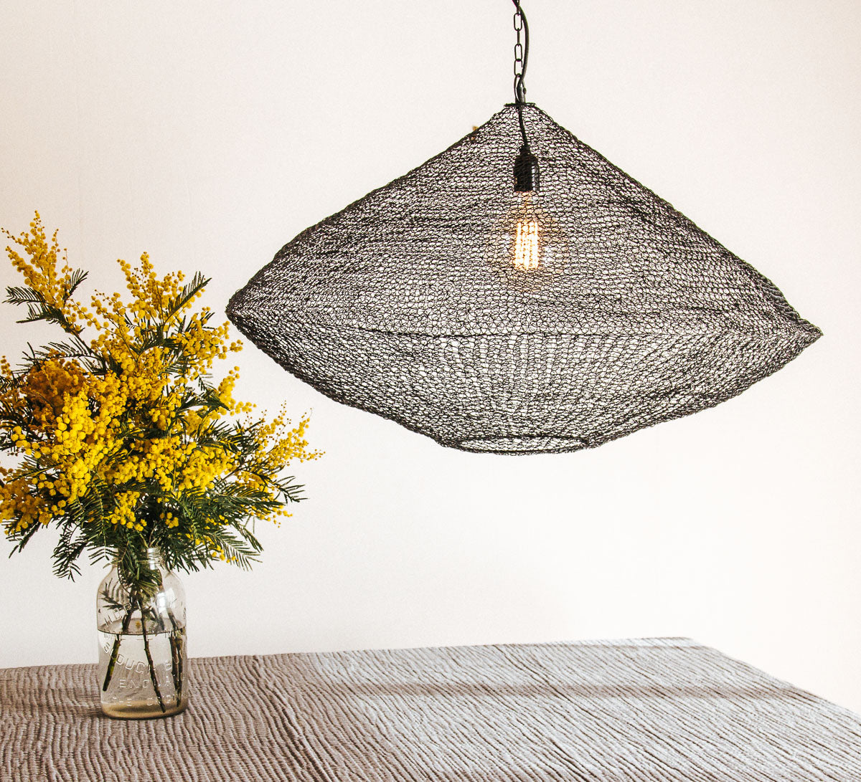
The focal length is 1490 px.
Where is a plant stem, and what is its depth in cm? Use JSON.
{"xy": [150, 656], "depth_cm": 181.3}
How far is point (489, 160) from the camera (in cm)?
161.0
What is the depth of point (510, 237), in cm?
156.6
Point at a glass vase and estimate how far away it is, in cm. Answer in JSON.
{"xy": [142, 643], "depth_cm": 181.3}
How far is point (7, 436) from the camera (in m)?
1.79
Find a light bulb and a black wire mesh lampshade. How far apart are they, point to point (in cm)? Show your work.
Light bulb: at (526, 239), depth ≈ 155.0 cm
Black wire mesh lampshade: at (520, 302), depth ≈ 157.3 cm
Offset across the image ≈ 6.5 cm
Depth offset = 157.3 - 155.0 = 2.3 cm
Total distance = sqrt(offset across the image^2 + depth offset^2) = sqrt(6.5^2 + 2.3^2) = 6.9 cm
